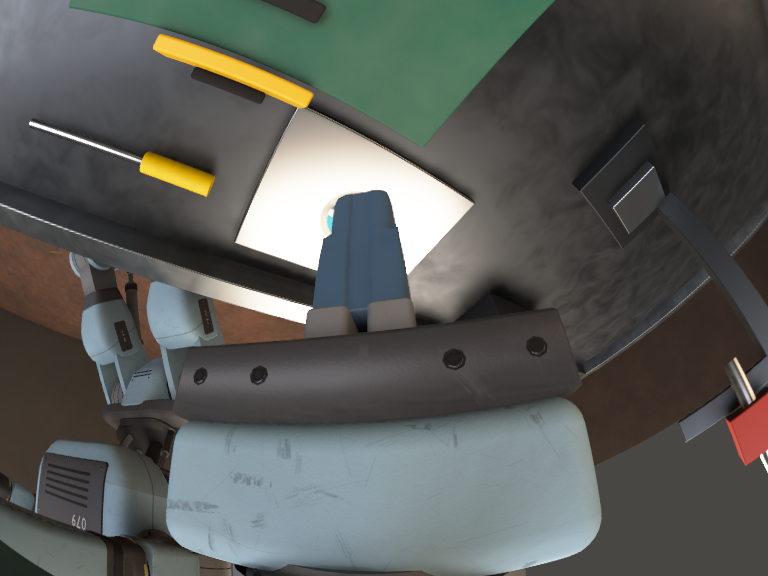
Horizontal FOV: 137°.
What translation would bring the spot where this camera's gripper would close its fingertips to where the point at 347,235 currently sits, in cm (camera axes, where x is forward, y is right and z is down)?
(-2.9, -0.6, 0.8)

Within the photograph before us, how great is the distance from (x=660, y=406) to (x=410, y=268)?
2413mm

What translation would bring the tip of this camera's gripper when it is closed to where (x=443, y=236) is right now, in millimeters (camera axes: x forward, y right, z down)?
(218, 71, -33)

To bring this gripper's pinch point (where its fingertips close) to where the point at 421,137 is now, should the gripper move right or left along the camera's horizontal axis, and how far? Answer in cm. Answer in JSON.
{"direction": "right", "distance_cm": 3.0}

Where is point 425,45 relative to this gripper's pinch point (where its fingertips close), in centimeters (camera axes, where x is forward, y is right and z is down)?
(1.5, 2.9, -11.2)

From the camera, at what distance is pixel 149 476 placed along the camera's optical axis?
0.392 m

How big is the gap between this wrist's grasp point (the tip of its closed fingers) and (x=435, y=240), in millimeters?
231

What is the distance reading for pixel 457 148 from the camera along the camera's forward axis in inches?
10.84

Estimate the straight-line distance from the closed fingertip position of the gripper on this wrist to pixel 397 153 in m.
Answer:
0.168

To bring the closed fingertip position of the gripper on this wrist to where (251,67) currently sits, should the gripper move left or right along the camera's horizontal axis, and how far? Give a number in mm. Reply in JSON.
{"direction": "left", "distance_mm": 65}

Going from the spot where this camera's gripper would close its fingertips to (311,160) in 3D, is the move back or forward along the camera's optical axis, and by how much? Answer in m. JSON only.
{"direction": "forward", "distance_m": 0.127}

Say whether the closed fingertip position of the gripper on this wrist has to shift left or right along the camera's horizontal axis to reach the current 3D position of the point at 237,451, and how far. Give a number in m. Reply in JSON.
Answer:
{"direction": "left", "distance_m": 0.025}

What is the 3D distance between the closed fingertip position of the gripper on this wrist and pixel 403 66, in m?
0.106

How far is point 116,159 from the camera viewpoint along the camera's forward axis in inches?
8.26

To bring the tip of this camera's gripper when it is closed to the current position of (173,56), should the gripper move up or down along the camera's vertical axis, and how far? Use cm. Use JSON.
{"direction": "up", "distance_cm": 10.1}

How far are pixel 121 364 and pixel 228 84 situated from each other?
0.867m

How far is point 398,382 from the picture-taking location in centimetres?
6.2

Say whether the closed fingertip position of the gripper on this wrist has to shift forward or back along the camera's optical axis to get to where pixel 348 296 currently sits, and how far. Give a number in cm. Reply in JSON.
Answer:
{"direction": "back", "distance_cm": 4.3}

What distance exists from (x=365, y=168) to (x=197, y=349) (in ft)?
0.766

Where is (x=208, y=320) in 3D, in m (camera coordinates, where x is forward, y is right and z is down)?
(0.686, -0.419, 0.078)
